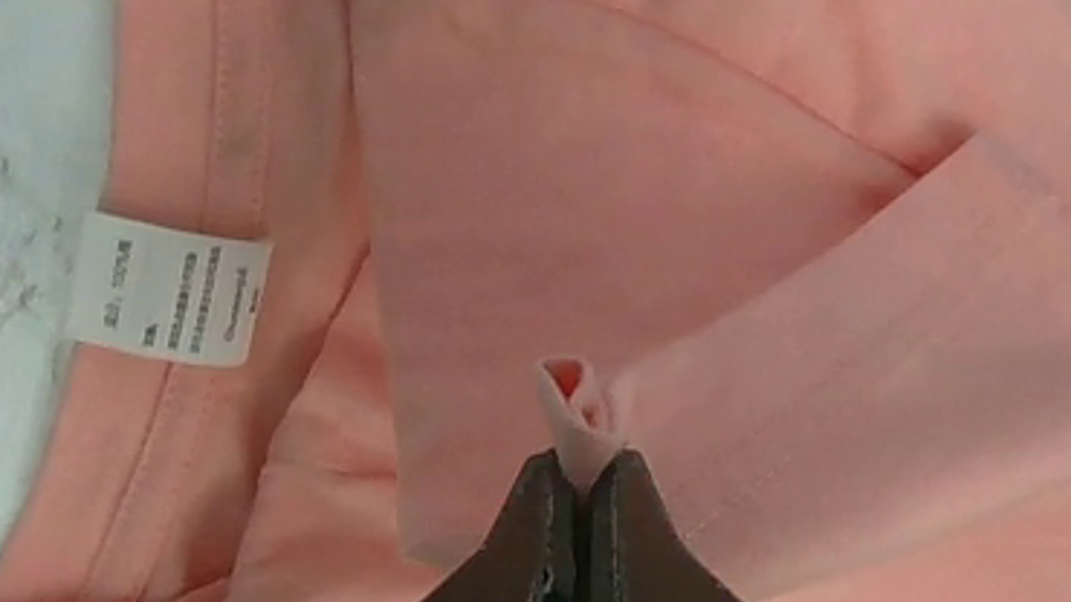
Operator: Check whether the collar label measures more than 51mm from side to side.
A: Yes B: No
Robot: B
